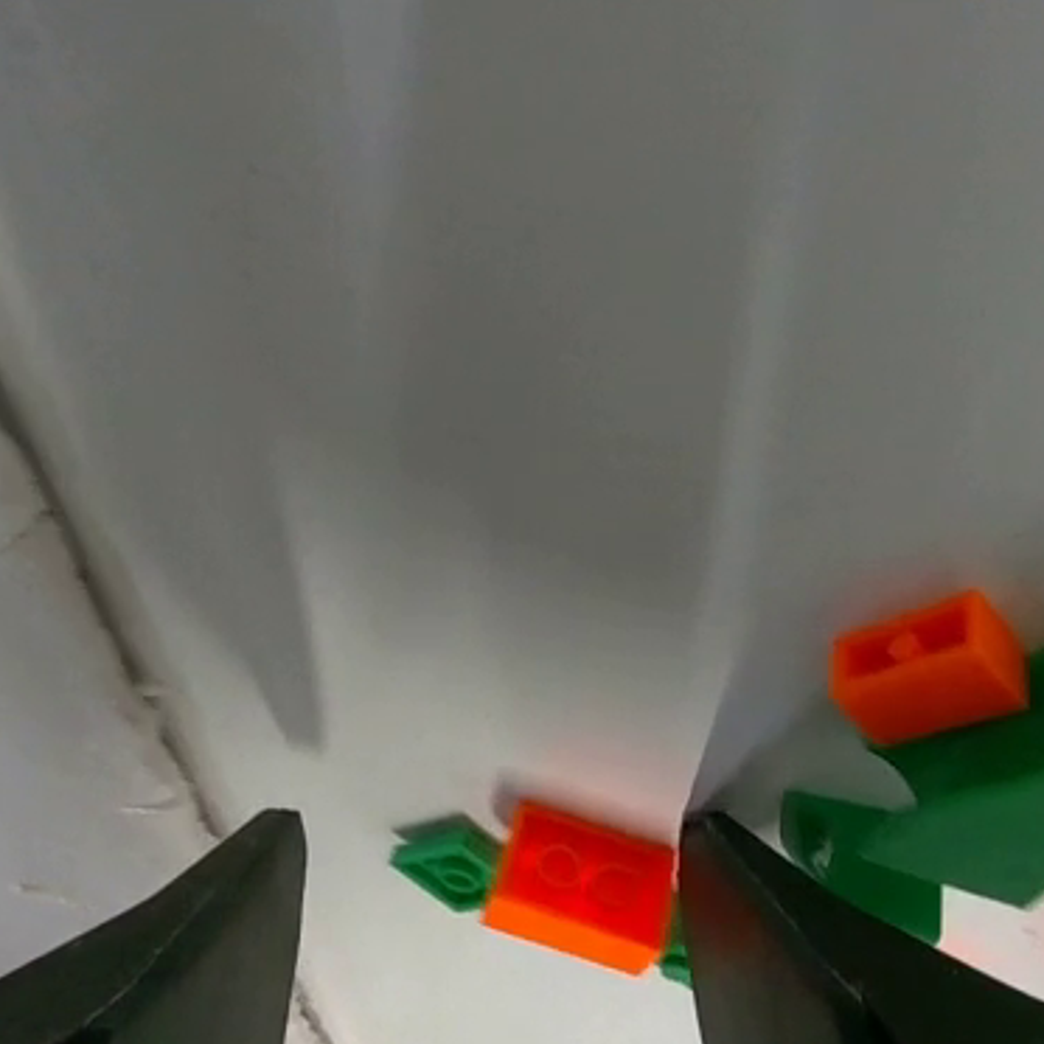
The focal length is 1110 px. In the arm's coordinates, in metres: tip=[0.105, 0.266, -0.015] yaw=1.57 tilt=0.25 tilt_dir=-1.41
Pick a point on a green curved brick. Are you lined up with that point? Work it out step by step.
Green curved brick: at (444, 857)
Where the gripper would land: (501, 792)
Offset right in the image ≈ -0.008 m
Offset up in the image ≈ -0.017 m
Image right, in the arm's axes = (cos(yaw), sin(yaw)) = (cos(1.57), sin(1.57)) = (0.001, 1.000)
Image up, in the arm's axes = (-sin(yaw), cos(yaw)) = (-1.000, 0.001)
Move = offset right × image right + offset up × image up = -0.008 × (0.001, 1.000) + (-0.017) × (-1.000, 0.001) = (0.017, -0.008) m
Target = tip + move = (0.105, 0.266) + (0.017, -0.008) = (0.122, 0.258) m
Length of the move = √(0.017² + (-0.008)²) = 0.019 m
Lined up (within 0.02 m)? 0.019 < 0.02, so yes
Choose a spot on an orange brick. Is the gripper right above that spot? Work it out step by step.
Orange brick: at (582, 891)
Where the gripper would land: (501, 792)
Offset right in the image ≈ 0.013 m
Offset up in the image ≈ -0.006 m
Image right, in the arm's axes = (cos(yaw), sin(yaw)) = (cos(1.57), sin(1.57)) = (0.001, 1.000)
Image up, in the arm's axes = (-sin(yaw), cos(yaw)) = (-1.000, 0.001)
Move = offset right × image right + offset up × image up = 0.013 × (0.001, 1.000) + (-0.006) × (-1.000, 0.001) = (0.006, 0.013) m
Target = tip + move = (0.105, 0.266) + (0.006, 0.013) = (0.111, 0.279) m
Length of the move = √(0.006² + 0.013²) = 0.014 m
Lined up (within 0.02 m)? 0.014 < 0.02, so yes
